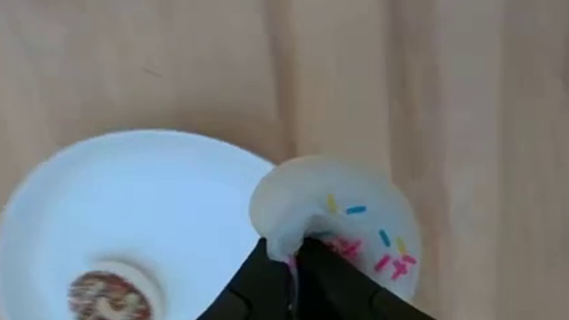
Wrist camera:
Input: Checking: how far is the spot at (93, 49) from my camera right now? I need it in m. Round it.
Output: 0.20 meters
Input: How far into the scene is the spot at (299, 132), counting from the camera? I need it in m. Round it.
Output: 0.21 meters
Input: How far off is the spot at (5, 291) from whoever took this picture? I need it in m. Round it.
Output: 0.23 meters
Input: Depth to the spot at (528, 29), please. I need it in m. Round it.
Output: 0.19 meters
